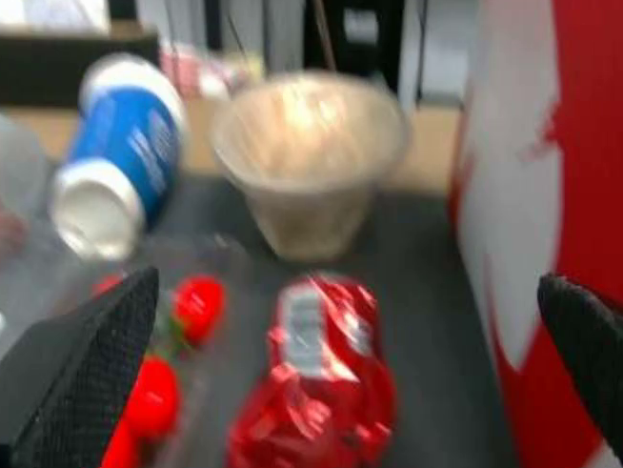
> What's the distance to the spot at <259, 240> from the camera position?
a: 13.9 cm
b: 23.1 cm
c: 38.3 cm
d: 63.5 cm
c
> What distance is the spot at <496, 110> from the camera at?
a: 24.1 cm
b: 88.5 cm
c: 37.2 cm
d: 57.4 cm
a
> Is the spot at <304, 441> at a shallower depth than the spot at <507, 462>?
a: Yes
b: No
a
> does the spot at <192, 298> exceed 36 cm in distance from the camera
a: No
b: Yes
a
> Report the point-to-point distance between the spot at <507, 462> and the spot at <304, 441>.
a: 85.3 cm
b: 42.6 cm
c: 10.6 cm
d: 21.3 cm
c
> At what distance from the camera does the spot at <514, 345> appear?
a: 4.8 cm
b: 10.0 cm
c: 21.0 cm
c
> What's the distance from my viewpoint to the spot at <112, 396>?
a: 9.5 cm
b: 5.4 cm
a
